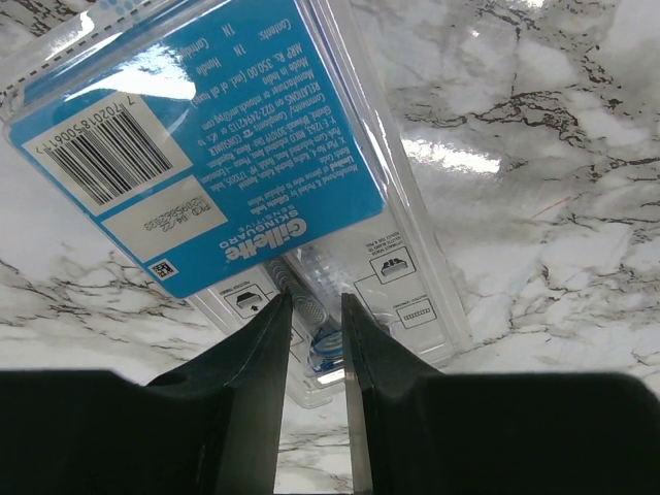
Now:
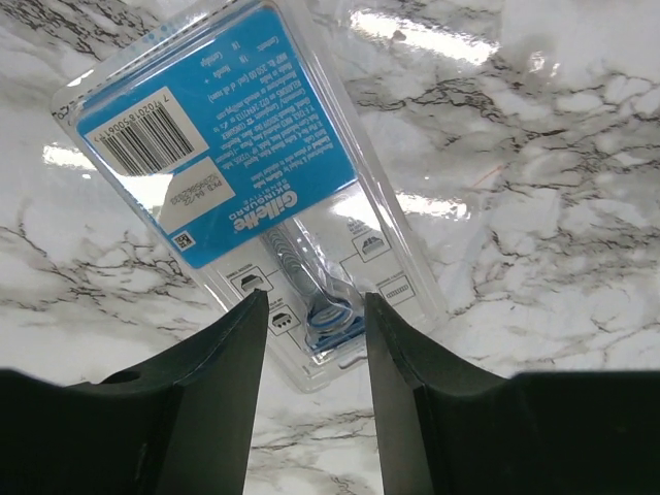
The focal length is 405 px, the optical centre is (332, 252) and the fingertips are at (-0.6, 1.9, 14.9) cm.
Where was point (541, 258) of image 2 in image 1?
[593, 294]
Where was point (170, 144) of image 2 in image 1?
[141, 160]
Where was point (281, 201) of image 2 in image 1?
[285, 229]
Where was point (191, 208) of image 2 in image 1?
[171, 235]
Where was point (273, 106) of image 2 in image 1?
[280, 116]
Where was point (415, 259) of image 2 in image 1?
[442, 285]
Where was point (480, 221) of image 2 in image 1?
[531, 254]
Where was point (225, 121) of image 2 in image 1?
[213, 132]
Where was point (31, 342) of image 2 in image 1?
[10, 355]
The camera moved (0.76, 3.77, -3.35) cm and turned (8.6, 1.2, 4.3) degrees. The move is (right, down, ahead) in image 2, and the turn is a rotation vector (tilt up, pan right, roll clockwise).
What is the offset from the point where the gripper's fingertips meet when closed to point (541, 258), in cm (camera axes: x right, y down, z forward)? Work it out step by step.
Same point in image 1: (593, 294)
Lens distortion: small
With the camera's turn undone = (593, 294) rotated by (-8.6, -1.2, -4.3) degrees = (592, 336)
Disparity in y = 336 - 258 = 78 px
Pixels from centre = 336 - 252 = 84 px
Depth = (focal length * move down - pixels from centre * move ahead) / disparity = (405 * 3.77 - 84 * (-3.35)) / 78 = (1526.85 - (-281.4)) / 78 = 1808.25 / 78 = 23.2 cm
Right of the camera = (x - centre x) * depth / focal length = (541 - 332) * 23.2 / 405 = 12.0 cm
Down from the camera = (y - centre y) * depth / focal length = (258 - 252) * 23.2 / 405 = 0.3 cm
Offset = (right, down, depth) - fingertips = (12.0, 0.3, 23.2) - (-0.6, 1.9, 14.9) = (12.6, -1.6, 8.3) cm
Between the fingers? no
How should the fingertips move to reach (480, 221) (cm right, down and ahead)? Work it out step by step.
Same point in image 1: (531, 254)
Lens distortion: small
With the camera's turn undone = (531, 254) rotated by (-8.6, -1.2, -4.3) degrees = (524, 300)
Disparity in y = 300 - 221 = 79 px
Pixels from centre = 300 - 252 = 48 px
Depth = (focal length * move down - pixels from centre * move ahead) / disparity = (405 * 3.77 - 48 * (-3.35)) / 79 = (1526.85 - (-160.8)) / 79 = 1687.65 / 79 = 21.4 cm
Right of the camera = (x - centre x) * depth / focal length = (480 - 332) * 21.4 / 405 = 7.8 cm
Down from the camera = (y - centre y) * depth / focal length = (221 - 252) * 21.4 / 405 = -1.6 cm
Offset = (right, down, depth) - fingertips = (7.8, -1.6, 21.4) - (-0.6, 1.9, 14.9) = (8.4, -3.5, 6.5) cm
Between the fingers? no
